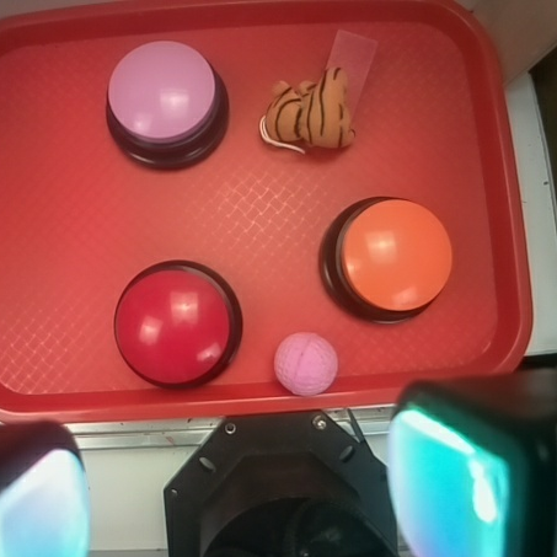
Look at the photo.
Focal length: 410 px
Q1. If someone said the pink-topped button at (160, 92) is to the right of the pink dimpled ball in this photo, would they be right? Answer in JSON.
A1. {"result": "no"}

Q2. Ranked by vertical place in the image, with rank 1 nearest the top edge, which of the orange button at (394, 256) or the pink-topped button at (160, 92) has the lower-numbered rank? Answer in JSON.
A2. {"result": "the pink-topped button"}

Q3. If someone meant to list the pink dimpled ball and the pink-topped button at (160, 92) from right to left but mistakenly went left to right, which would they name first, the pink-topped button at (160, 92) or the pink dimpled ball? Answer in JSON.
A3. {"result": "the pink-topped button"}

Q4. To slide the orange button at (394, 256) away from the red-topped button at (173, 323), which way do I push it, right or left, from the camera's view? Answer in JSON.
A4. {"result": "right"}

